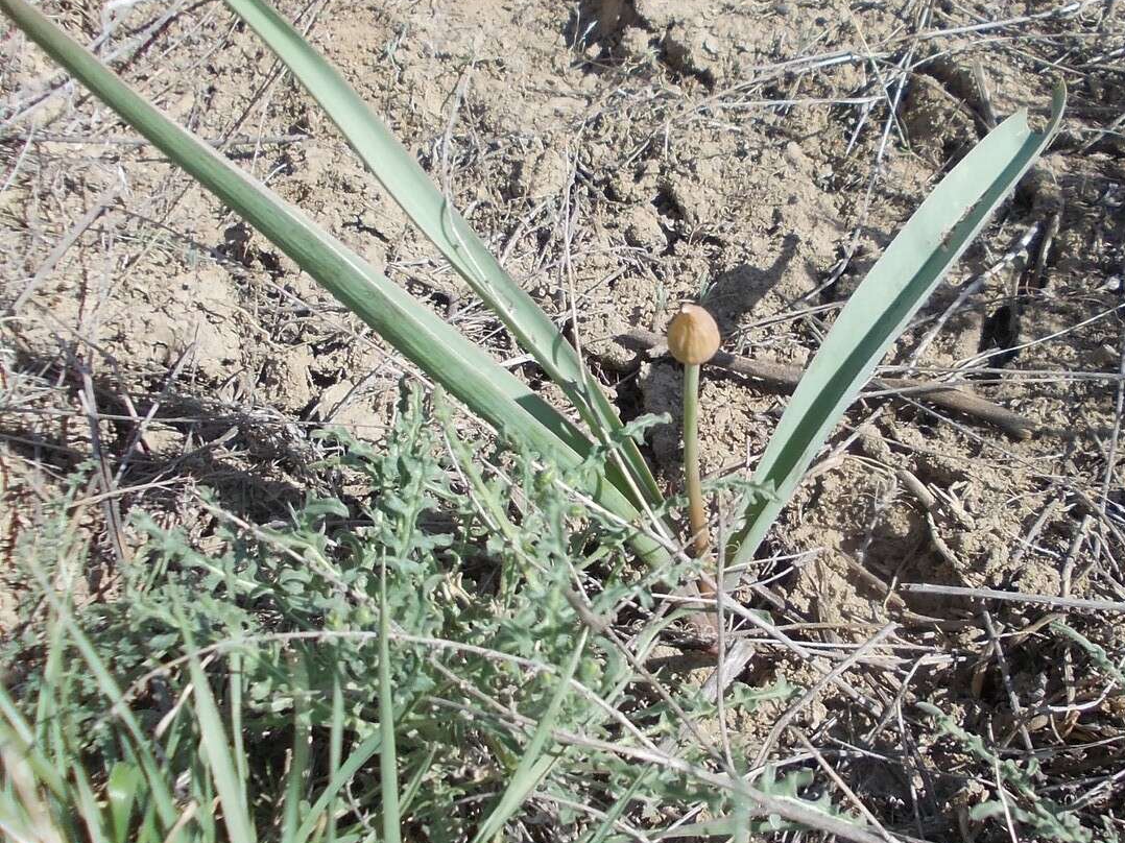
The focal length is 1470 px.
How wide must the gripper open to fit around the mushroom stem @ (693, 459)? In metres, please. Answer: 0.005
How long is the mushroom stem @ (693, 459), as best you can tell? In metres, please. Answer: 0.065
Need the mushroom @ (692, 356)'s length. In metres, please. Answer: 0.081
